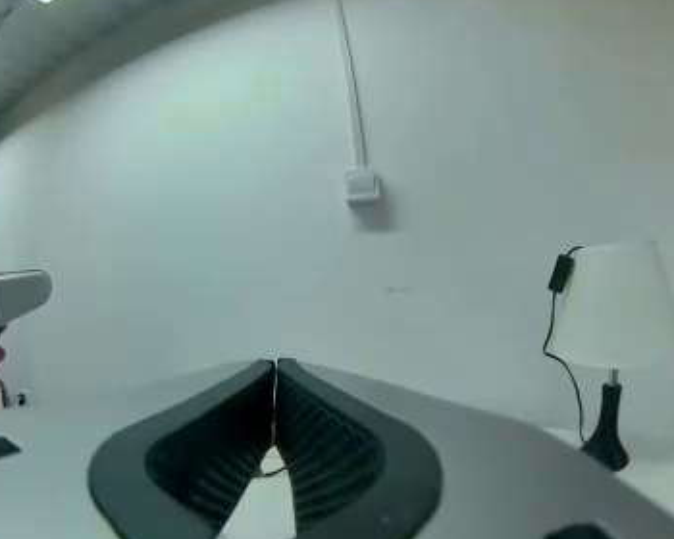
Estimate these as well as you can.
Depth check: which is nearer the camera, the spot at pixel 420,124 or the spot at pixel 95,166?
spot at pixel 420,124
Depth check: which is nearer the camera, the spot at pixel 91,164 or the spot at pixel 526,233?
spot at pixel 526,233
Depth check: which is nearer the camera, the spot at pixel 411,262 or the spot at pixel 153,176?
spot at pixel 411,262
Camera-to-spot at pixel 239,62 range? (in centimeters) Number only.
84.1
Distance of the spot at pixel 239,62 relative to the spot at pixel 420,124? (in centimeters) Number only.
67.8
